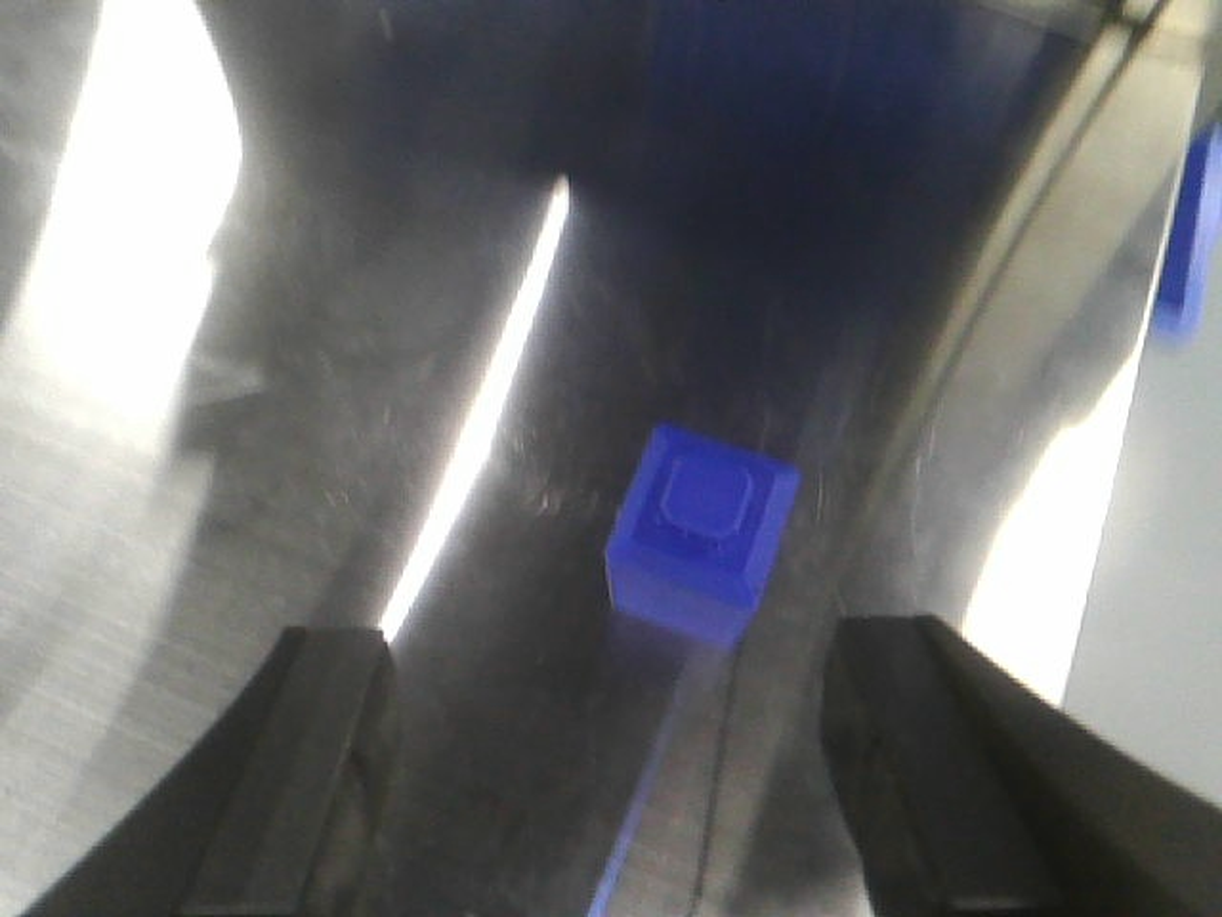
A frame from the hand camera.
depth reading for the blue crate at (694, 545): 26.3 centimeters
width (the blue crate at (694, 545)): 4.5 centimeters
